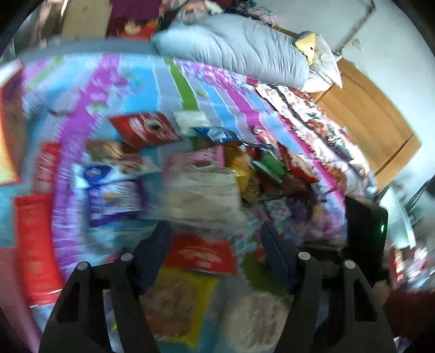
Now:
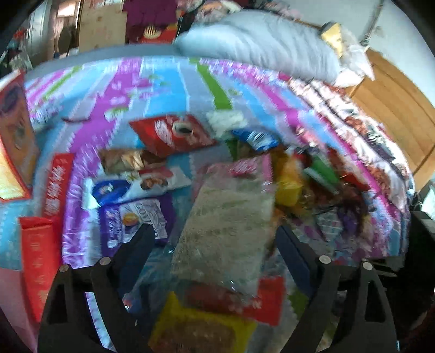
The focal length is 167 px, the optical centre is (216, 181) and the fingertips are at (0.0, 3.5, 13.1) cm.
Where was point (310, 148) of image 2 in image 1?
[265, 145]
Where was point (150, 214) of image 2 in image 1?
[127, 193]
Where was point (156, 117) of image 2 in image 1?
[131, 114]
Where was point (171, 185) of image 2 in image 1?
[143, 171]
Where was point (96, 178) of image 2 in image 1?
[82, 163]
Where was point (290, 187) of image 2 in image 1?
[238, 175]
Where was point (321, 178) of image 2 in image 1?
[268, 170]
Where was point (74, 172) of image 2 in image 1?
[62, 158]
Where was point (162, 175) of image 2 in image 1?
[136, 163]
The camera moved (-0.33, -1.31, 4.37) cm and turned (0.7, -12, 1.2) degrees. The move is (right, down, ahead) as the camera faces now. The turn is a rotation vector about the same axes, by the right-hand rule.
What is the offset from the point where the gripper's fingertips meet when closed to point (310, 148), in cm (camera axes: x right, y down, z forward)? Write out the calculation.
Match in image 1: (265, 145)
Lens distortion: too large to triangulate
Estimated depth ≈ 24.5 cm
Right of the camera ≈ 15.7 cm
Down from the camera ≈ -5.5 cm
Offset = (right, down, depth) - fingertips = (15.7, -5.5, 24.5) - (0.0, 3.5, 13.1) = (15.7, -9.0, 11.4) cm
Between the fingers? no
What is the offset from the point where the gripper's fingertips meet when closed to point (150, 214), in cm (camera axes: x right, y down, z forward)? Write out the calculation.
Match in image 1: (127, 193)
Lens distortion: significant, but it mostly cancels in the depth
With the camera's turn undone = (127, 193) rotated by (-0.7, 12, -1.2) degrees = (168, 195)
Parallax in y = 195 - 214 = -19 px
Pixels from centre = 195 - 181 = 14 px
Depth = (focal length * move down - pixels from centre * move ahead) / parallax = (167 * (-1.31) - 14 * 4.37) / (-19) = (-218.77 - 61.18) / (-19) = -279.95 / (-19) = 14.7 cm
Right of the camera ≈ -6.3 cm
Down from the camera ≈ 3.2 cm
Offset = (right, down, depth) - fingertips = (-6.3, 3.2, 14.7) - (0.0, 3.5, 13.1) = (-6.3, -0.3, 1.6) cm
Between the fingers? no
